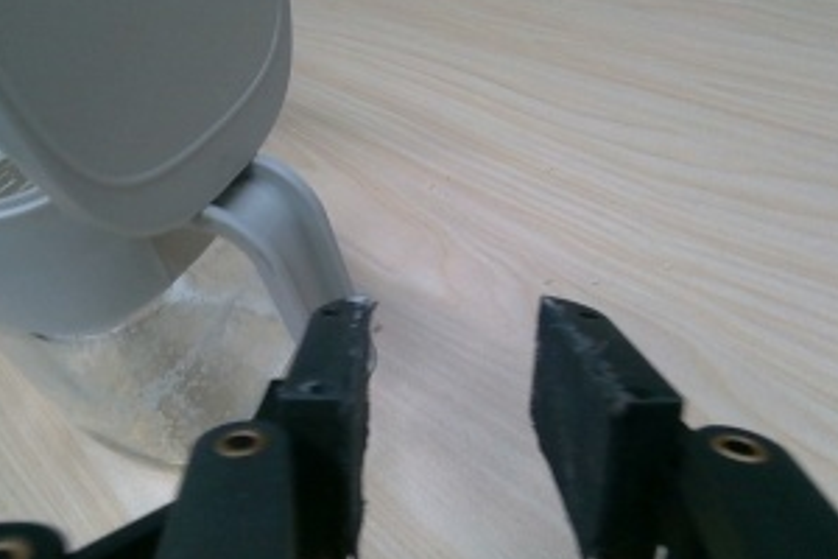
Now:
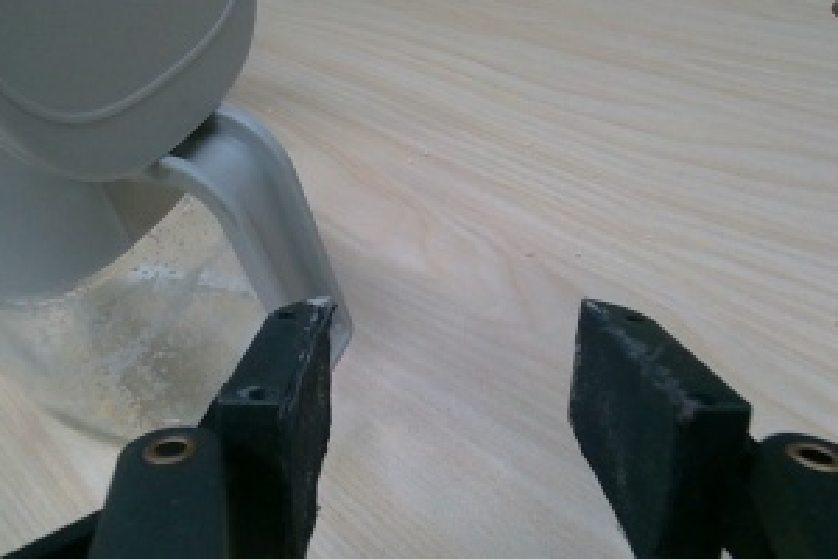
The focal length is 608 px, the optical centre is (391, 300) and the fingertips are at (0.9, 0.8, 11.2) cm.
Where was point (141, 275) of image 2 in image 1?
[178, 310]
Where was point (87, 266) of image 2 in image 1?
[130, 305]
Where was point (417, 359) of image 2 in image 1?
[438, 385]
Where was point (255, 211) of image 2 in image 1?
[288, 253]
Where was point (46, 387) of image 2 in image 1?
[84, 410]
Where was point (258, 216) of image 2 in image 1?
[290, 258]
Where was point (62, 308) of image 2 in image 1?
[106, 343]
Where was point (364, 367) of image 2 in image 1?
[387, 393]
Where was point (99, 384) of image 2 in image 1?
[134, 408]
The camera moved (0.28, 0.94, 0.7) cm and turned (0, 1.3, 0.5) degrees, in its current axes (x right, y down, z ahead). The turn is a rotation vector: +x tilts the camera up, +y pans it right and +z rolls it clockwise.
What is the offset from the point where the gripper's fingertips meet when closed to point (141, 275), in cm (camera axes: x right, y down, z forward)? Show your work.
Same point in image 1: (178, 310)
Lens distortion: small
With the camera's turn undone = (178, 310) rotated by (0, -1.3, -0.5) degrees = (162, 312)
Shift in y = 312 − 275 = 37 px
Pixels from centre = 312 − 300 = 12 px
Depth = (focal length × move down − pixels from centre × move ahead) / shift = (608 × 0.94 − 12 × 0.7) / 37 = (571.52 − 8.4) / 37 = 563.12 / 37 = 15.2 cm
Right of the camera = (x − centre x) × depth / focal length = (141 − 391) × 15.2 / 608 = -6.2 cm
Down from the camera = (y − centre y) × depth / focal length = (275 − 300) × 15.2 / 608 = -0.6 cm
Offset = (right, down, depth) − fingertips = (-6.2, -0.6, 15.2) − (0.9, 0.8, 11.2) = (-7.1, -1.4, 4.0) cm
Between the fingers? no
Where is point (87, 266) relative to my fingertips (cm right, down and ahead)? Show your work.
Same point in image 1: (130, 305)
Lens distortion: small
With the camera's turn undone = (130, 305) rotated by (0, -1.3, -0.5) degrees = (114, 307)
Shift in y = 307 − 266 = 41 px
Pixels from centre = 307 − 300 = 7 px
Depth = (focal length × move down − pixels from centre × move ahead) / shift = (608 × 0.94 − 7 × 0.7) / 41 = (571.52 − 4.9) / 41 = 566.62 / 41 = 13.8 cm
Right of the camera = (x − centre x) × depth / focal length = (87 − 391) × 13.8 / 608 = -6.9 cm
Down from the camera = (y − centre y) × depth / focal length = (266 − 300) × 13.8 / 608 = -0.8 cm
Offset = (right, down, depth) − fingertips = (-6.9, -0.8, 13.8) − (0.9, 0.8, 11.2) = (-7.8, -1.6, 2.6) cm
Between the fingers? no
